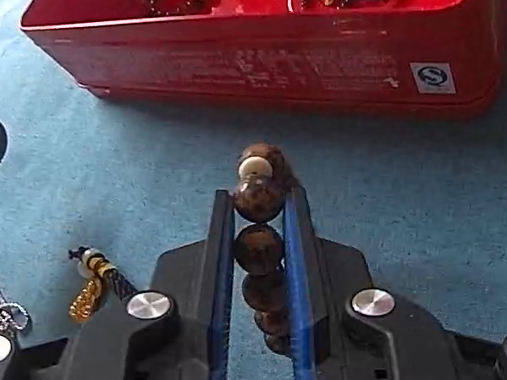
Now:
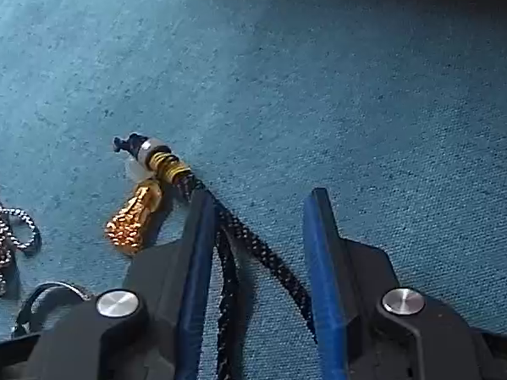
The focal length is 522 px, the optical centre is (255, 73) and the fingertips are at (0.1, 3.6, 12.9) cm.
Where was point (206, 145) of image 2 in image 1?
[128, 250]
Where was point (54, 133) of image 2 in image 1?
[36, 249]
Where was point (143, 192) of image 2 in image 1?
[90, 285]
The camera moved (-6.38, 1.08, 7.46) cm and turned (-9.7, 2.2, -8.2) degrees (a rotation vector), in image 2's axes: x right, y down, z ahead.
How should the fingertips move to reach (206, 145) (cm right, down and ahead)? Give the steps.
In image 1: (128, 250)
Lens distortion: too large to triangulate
Depth: about 17.2 cm
Right of the camera = (x - centre x) * depth / focal length = (206 - 255) * 17.2 / 522 = -1.6 cm
Down from the camera = (y - centre y) * depth / focal length = (145 - 73) * 17.2 / 522 = 2.4 cm
From the fingertips = (right, down, depth) - fingertips = (-1.6, 2.4, 17.2) - (0.1, 3.6, 12.9) = (-1.7, -1.2, 4.3) cm
Would closing now pinch that exact spot? no
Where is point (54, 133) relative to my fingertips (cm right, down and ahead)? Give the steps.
In image 1: (36, 249)
Lens distortion: too large to triangulate
Depth: about 19.7 cm
Right of the camera: about -8.0 cm
Down from the camera: about 2.4 cm
From the fingertips = (right, down, depth) - fingertips = (-8.0, 2.4, 19.7) - (0.1, 3.6, 12.9) = (-8.1, -1.2, 6.8) cm
Would closing now pinch that exact spot? no
